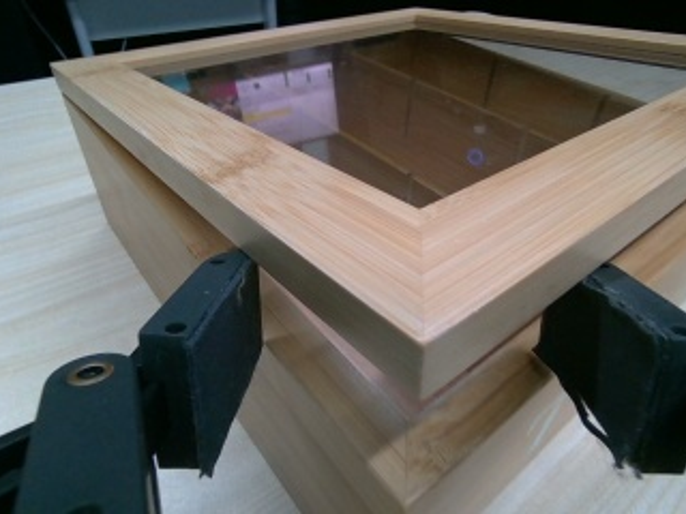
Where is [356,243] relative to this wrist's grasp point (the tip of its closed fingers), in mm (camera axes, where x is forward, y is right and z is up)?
(-37, -13, 9)

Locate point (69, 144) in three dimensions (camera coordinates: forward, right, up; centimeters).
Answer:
(33.8, -19.6, 8.1)

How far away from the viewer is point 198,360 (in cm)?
6.8

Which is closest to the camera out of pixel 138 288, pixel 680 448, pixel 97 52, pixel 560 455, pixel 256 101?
pixel 680 448

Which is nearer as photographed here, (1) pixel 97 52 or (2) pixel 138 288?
(2) pixel 138 288

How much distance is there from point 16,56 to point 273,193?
6.634ft

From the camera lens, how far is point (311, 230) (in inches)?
3.09

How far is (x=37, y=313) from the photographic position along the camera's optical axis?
0.212 m

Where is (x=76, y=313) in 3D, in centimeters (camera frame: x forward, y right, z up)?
(21.3, -12.0, -2.6)

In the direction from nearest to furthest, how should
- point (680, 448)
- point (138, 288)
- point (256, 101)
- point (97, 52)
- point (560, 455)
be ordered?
point (680, 448) < point (560, 455) < point (138, 288) < point (256, 101) < point (97, 52)

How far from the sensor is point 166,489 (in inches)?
6.04

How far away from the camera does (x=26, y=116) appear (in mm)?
373

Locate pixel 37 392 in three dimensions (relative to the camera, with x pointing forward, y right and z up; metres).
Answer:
(0.181, -0.117, -0.052)

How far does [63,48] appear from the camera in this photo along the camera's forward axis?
5.899 feet

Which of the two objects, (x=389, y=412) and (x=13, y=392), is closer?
(x=389, y=412)

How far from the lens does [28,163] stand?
31.5cm

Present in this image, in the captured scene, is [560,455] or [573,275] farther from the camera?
[560,455]

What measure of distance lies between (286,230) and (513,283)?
0.037m

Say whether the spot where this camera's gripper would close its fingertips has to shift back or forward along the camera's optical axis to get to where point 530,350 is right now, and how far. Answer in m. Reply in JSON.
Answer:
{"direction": "back", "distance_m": 0.020}

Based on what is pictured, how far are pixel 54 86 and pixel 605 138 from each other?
18.33 inches

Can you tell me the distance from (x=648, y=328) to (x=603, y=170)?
3.9cm

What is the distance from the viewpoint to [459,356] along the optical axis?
0.066m

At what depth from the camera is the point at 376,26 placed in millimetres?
294

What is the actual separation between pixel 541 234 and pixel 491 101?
0.227 m

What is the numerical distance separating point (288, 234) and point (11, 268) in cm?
22.1

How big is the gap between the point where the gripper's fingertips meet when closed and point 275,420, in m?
0.047

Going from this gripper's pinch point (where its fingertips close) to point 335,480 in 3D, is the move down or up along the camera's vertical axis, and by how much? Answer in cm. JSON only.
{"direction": "down", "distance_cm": 3.8}
